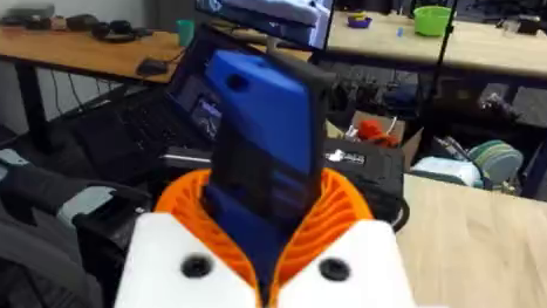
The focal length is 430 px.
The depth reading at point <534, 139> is 1.98 m.
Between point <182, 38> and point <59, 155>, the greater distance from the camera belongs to point <59, 155>.
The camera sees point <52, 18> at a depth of 2.06 m.
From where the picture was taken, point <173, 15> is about 3.12 m away.
